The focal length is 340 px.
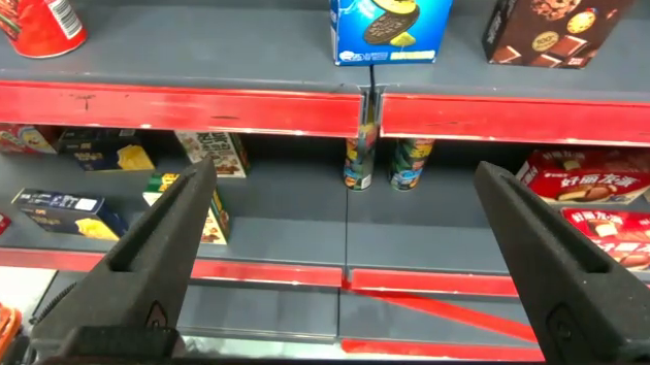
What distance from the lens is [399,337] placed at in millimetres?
870

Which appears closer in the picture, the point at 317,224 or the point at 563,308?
the point at 563,308

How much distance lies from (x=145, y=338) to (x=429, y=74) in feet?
1.040

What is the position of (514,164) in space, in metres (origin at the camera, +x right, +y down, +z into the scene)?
(0.411, -0.039, 0.729)

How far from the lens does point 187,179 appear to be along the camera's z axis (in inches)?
4.24

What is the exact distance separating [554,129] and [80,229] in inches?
30.60

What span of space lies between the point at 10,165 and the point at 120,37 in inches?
25.19

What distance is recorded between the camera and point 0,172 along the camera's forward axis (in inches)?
29.51

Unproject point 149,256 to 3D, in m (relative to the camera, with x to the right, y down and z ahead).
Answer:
(-0.042, 0.018, 0.081)

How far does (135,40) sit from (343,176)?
459 mm

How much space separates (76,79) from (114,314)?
1.122ft

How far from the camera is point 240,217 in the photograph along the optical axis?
2.212 feet

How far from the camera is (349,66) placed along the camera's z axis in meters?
0.324

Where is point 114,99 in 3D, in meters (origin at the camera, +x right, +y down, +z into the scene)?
(-0.197, -0.078, 0.319)

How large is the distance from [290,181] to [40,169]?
55.8 cm

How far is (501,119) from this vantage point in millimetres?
319

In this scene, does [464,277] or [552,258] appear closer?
[552,258]

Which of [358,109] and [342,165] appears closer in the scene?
[358,109]

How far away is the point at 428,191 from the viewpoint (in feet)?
2.284

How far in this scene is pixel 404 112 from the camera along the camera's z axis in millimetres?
320

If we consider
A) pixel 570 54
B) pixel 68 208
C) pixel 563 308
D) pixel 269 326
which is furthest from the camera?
pixel 269 326

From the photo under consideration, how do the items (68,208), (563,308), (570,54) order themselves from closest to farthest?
1. (563,308)
2. (570,54)
3. (68,208)

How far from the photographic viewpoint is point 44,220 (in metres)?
0.641
